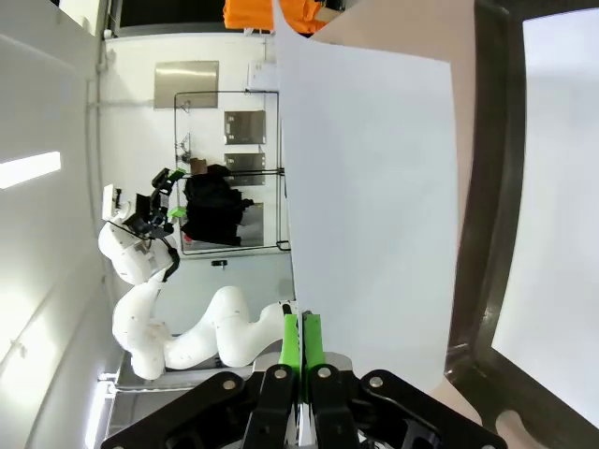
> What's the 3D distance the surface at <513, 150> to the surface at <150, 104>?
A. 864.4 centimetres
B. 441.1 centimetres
B. 441.1 centimetres
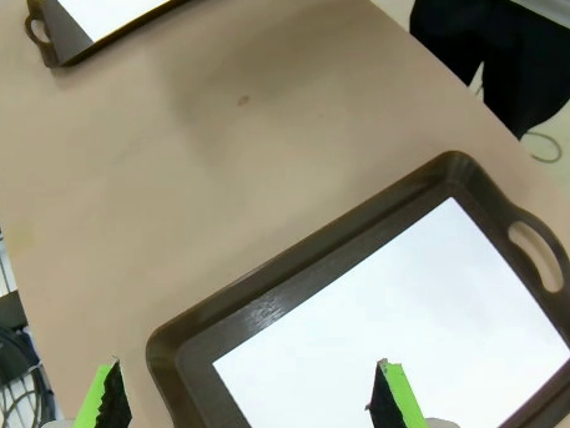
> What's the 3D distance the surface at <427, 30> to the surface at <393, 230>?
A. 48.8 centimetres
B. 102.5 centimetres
A. 48.8 centimetres
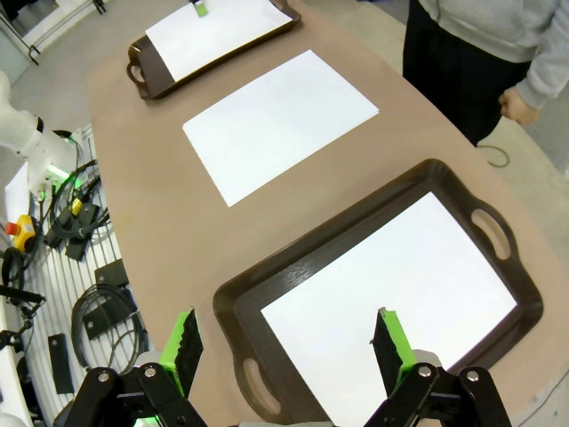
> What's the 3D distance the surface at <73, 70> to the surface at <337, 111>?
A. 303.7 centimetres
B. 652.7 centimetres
A. 303.7 centimetres
